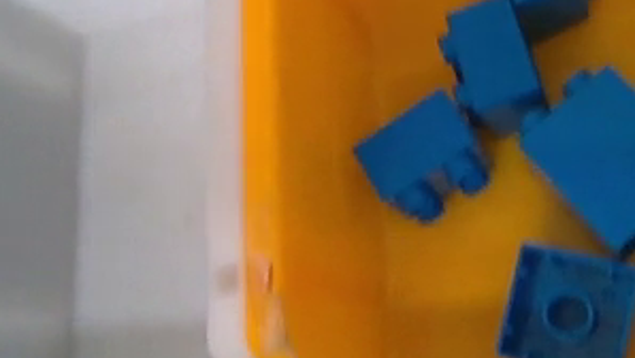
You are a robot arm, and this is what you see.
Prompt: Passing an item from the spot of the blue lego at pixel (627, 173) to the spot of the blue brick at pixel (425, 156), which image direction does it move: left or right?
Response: left

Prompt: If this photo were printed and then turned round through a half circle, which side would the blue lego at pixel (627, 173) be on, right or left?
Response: left

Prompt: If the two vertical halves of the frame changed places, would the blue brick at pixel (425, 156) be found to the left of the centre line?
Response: yes

